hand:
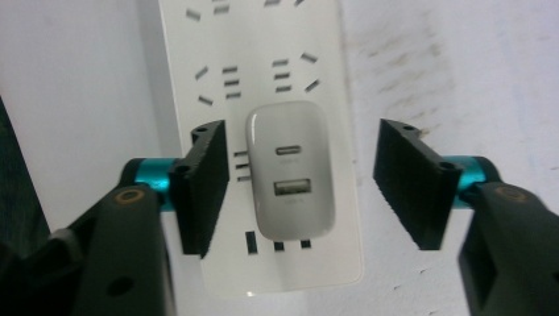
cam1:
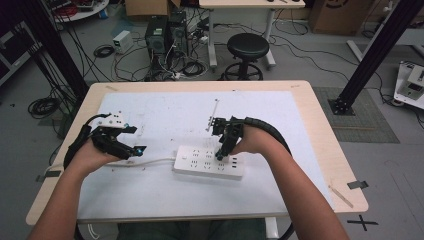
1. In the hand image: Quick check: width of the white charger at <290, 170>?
~1.5 inches
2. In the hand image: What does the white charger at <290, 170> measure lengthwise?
~2.7 inches
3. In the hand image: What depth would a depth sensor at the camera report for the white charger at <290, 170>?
~5.6 inches
